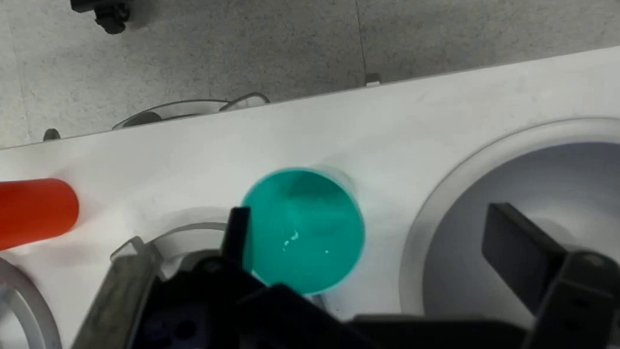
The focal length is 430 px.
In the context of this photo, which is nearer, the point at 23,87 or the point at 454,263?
the point at 454,263

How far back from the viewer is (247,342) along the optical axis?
94 mm

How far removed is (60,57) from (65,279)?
63.1cm

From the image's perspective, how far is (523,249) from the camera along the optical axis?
13.9cm

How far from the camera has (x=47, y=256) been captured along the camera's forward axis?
0.858 feet

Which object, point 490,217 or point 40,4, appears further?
point 40,4

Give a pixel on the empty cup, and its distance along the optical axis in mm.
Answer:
[304,230], 233 mm

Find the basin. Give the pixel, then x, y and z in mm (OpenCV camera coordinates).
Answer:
[417,246], at (54, 37, 220)

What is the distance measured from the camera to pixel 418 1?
0.664 m

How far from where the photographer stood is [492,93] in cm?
21.3

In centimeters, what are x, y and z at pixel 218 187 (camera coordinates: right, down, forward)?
(-5.1, 0.7, 24.0)

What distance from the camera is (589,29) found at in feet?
2.041

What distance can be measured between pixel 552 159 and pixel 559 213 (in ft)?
0.120

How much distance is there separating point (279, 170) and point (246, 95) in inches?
19.95

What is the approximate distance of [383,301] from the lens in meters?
0.232

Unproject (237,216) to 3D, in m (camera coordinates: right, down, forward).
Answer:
(-0.025, 0.014, 0.145)

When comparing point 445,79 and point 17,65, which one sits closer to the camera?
point 445,79

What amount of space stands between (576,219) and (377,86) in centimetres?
12.6

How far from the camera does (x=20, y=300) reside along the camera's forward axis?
25.4cm
